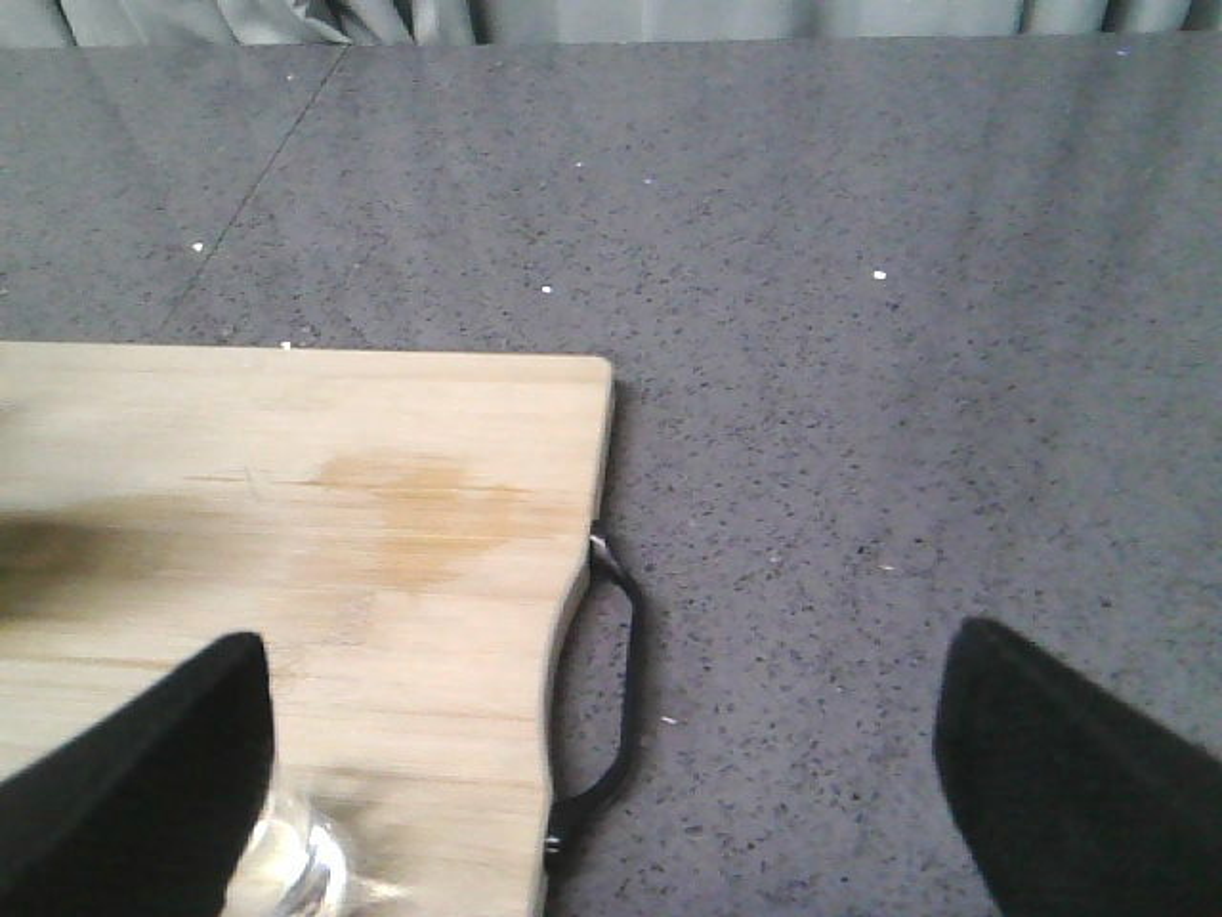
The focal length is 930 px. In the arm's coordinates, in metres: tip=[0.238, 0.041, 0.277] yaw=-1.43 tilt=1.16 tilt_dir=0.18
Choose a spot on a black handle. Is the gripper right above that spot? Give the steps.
Black handle: pixel (634, 660)
Spot straight below the gripper: below the picture
Offset right in the picture ≈ -0.011 m
Offset up in the picture ≈ 0.100 m
Picture right, in the arm's axes = (cos(yaw), sin(yaw)) = (cos(-1.43), sin(-1.43)) = (0.140, -0.990)
Picture up, in the arm's axes = (-sin(yaw), cos(yaw)) = (0.990, 0.140)
Move = offset right · picture right + offset up · picture up = -0.011 · (0.140, -0.990) + 0.100 · (0.990, 0.140) = (0.097, 0.025) m
Target = tip + move = (0.238, 0.041) + (0.097, 0.025) = (0.335, 0.066) m
Length of the move = √(0.097² + 0.025²) = 0.100 m
Lined up (within 0.02 m)? 0.100 ≥ 0.02, so no
